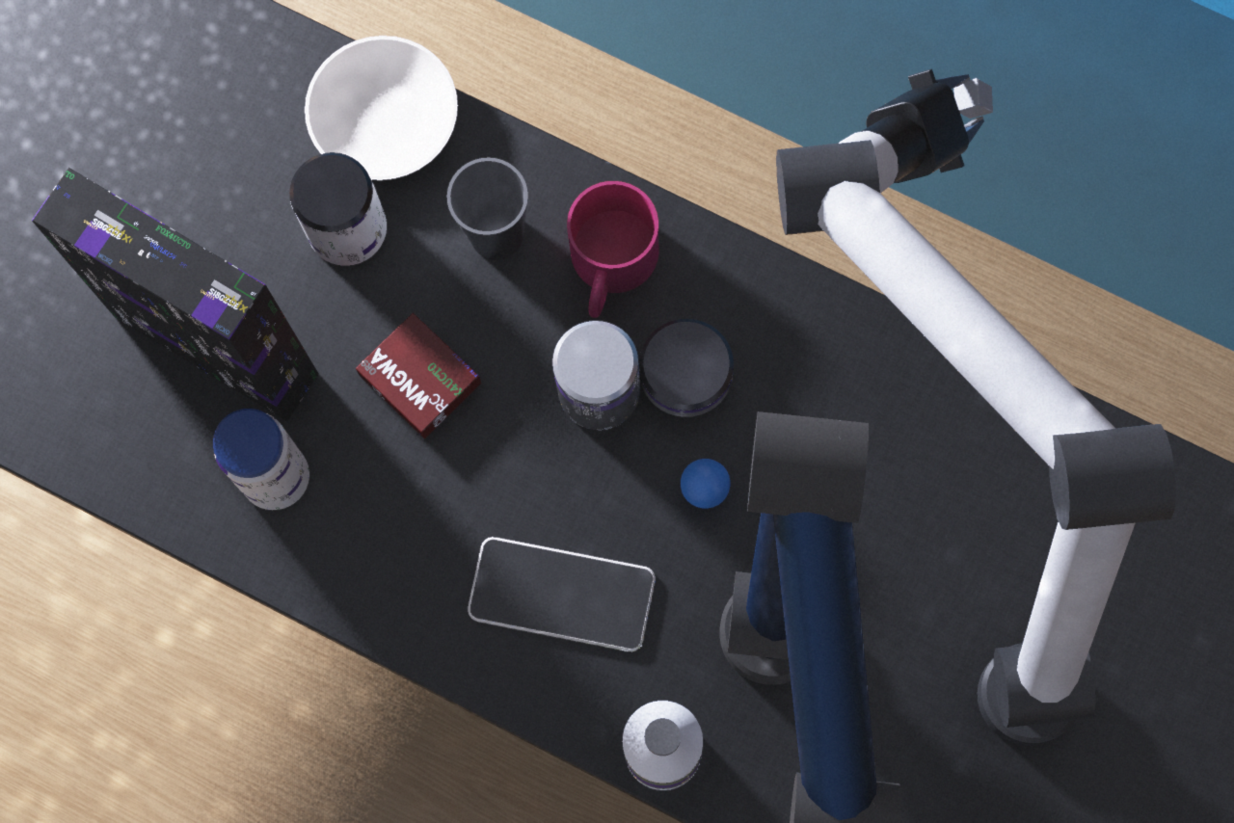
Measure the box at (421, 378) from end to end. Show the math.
Actual span ≈ 9.1 cm
Opposite edges: (383, 340), (453, 410)
Apparent span = √((453 - 383)² + (410 - 340)²) = 99 px
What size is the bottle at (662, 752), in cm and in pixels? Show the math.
Actual span ≈ 7.4 cm
Opposite edges: (662, 701), (662, 789)
Apparent span = 789 - 701 = 88 px
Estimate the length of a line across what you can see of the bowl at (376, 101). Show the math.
Actual span ≈ 13.7 cm
Opposite edges: (316, 72), (447, 137)
Apparent span = √((447 - 316)² + (137 - 72)²) = 146 px
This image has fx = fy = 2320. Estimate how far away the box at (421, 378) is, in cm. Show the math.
Depth = focal length × actual span / apparent span = 2320 × 9.1 / 99 = 213.3 cm
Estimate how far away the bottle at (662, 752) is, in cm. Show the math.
Depth = focal length × actual span / apparent span = 2320 × 7.4 / 88 = 195.1 cm
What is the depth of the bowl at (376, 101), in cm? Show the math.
Depth = focal length × actual span / apparent span = 2320 × 13.7 / 146 = 217.7 cm
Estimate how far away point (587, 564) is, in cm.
206.8
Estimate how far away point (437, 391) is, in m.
2.087
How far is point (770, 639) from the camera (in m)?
1.925
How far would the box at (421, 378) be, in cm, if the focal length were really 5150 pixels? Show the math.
Depth = focal length × actual span / apparent span = 5150 × 9.1 / 99 = 473.4 cm
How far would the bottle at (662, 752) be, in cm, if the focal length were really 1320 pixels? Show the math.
Depth = focal length × actual span / apparent span = 1320 × 7.4 / 88 = 111.0 cm
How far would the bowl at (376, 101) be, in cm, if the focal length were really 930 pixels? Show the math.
Depth = focal length × actual span / apparent span = 930 × 13.7 / 146 = 87.3 cm
